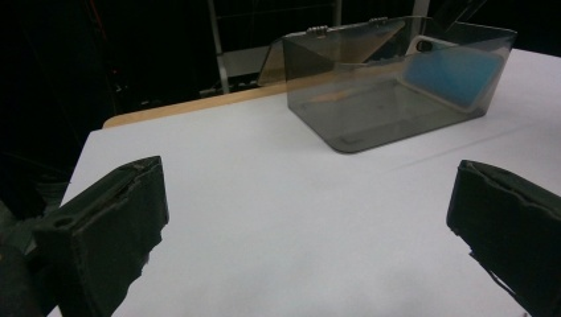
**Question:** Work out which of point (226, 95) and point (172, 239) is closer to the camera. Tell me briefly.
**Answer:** Closer: point (172, 239)

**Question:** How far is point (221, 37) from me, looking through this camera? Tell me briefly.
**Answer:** Maybe 170 cm.

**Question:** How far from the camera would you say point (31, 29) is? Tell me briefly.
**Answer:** Maybe 119 cm.

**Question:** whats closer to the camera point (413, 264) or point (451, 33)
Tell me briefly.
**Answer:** Going with point (413, 264).

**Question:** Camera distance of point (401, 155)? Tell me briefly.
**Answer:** It's 31 cm away.

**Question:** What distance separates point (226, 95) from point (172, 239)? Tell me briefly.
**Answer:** Roughly 35 cm.

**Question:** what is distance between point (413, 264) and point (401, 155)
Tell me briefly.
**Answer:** roughly 14 cm

